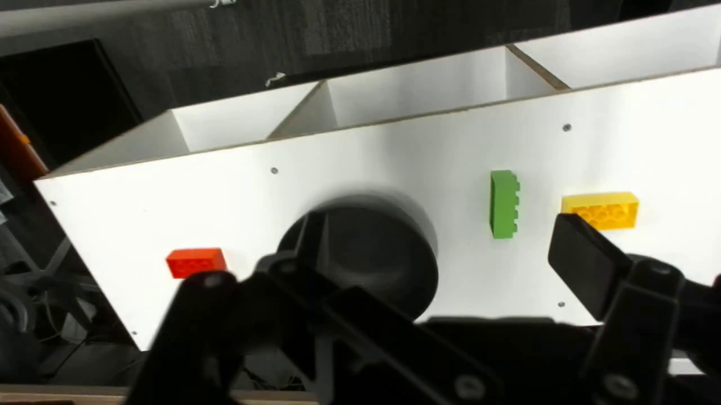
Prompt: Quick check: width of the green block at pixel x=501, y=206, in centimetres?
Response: My estimate is 2.9 centimetres.

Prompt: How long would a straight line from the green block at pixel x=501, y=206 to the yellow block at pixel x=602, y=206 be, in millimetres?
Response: The distance is about 99 millimetres.

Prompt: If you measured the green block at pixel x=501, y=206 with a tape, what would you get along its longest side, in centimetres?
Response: It's 7.1 centimetres long.

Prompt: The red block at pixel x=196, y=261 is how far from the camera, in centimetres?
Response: It's roughly 50.8 centimetres from the lens.

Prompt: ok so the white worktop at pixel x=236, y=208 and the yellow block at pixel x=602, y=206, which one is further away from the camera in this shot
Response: The white worktop is more distant.

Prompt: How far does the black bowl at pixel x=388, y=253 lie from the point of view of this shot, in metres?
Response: About 0.466 metres.

